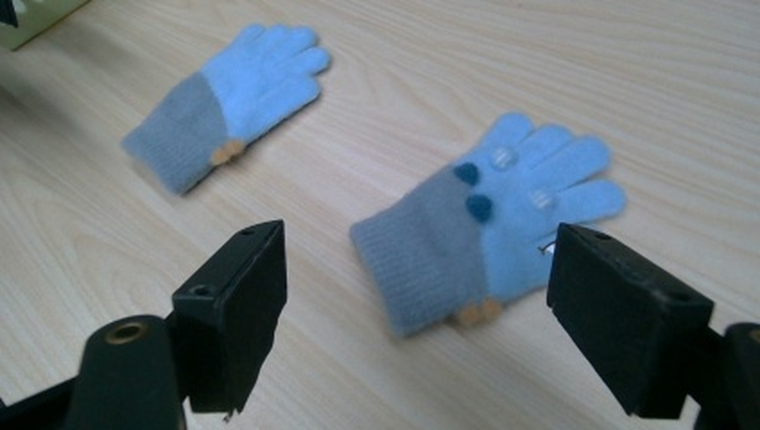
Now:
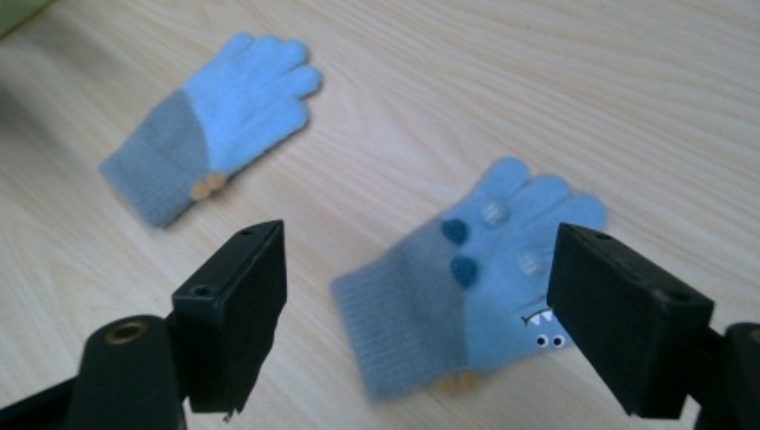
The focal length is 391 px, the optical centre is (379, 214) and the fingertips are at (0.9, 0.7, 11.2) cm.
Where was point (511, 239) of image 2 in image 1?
[521, 179]
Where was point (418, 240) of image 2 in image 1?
[432, 185]
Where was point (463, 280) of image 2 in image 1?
[479, 214]
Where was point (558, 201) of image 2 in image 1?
[562, 145]
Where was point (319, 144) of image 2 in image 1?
[332, 113]
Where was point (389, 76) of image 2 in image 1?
[394, 52]
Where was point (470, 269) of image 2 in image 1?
[485, 204]
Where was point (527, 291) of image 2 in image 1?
[542, 223]
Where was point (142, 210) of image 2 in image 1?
[164, 175]
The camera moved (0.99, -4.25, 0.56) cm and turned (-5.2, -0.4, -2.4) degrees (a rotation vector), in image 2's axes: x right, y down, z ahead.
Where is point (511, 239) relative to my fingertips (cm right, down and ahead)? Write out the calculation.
Match in image 1: (521, 179)
Lens distortion: small
Corrected for the turn = (521, 179) rotated by (5.2, 0.4, 2.4) degrees = (528, 149)
Parallax in y = 149 - 239 = -90 px
Pixels from centre = 149 - 214 = -65 px
Depth = (focal length * move down - pixels from centre * move ahead) / parallax = (391 * (-4.25) - (-65) * 0.56) / (-90) = (-1661.75 - (-36.4)) / (-90) = -1625.35 / (-90) = 18.1 cm
Right of the camera = (x - centre x) * depth / focal length = (511 - 379) * 18.1 / 391 = 6.1 cm
Down from the camera = (y - centre y) * depth / focal length = (239 - 214) * 18.1 / 391 = 1.2 cm
Offset = (right, down, depth) - fingertips = (6.1, 1.2, 18.1) - (0.9, 0.7, 11.2) = (5.2, 0.5, 6.9) cm
Between the fingers? no
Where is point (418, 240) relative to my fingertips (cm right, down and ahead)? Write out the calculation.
Match in image 1: (432, 185)
Lens distortion: small
Corrected for the turn = (432, 185) rotated by (5.2, 0.4, 2.4) degrees = (437, 151)
Parallax in y = 151 - 240 = -89 px
Pixels from centre = 151 - 214 = -63 px
Depth = (focal length * move down - pixels from centre * move ahead) / parallax = (391 * (-4.25) - (-63) * 0.56) / (-89) = (-1661.75 - (-35.28)) / (-89) = -1626.47 / (-89) = 18.3 cm
Right of the camera = (x - centre x) * depth / focal length = (418 - 379) * 18.3 / 391 = 1.8 cm
Down from the camera = (y - centre y) * depth / focal length = (240 - 214) * 18.3 / 391 = 1.2 cm
Offset = (right, down, depth) - fingertips = (1.8, 1.2, 18.3) - (0.9, 0.7, 11.2) = (0.9, 0.5, 7.1) cm
Between the fingers? no
